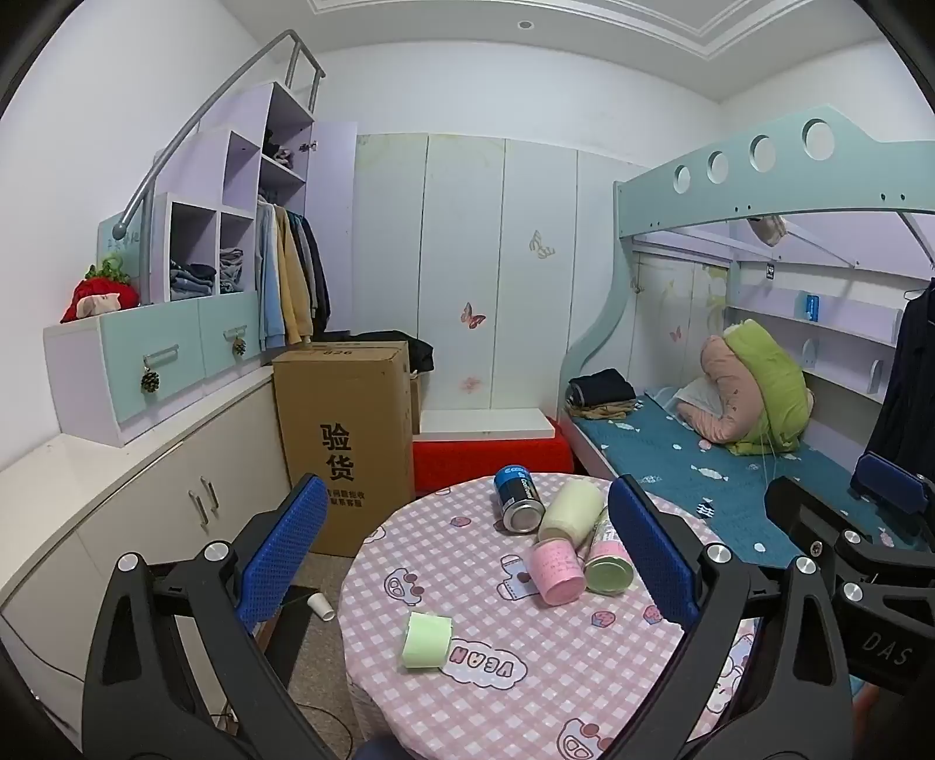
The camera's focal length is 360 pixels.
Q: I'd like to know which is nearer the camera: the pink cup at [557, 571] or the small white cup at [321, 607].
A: The pink cup, by the look of it.
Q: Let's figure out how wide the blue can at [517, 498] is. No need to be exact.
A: 6 cm
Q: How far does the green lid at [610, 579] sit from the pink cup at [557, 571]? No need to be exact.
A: Best guess: 7 cm.
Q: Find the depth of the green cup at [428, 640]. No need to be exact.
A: About 27 cm from the camera.
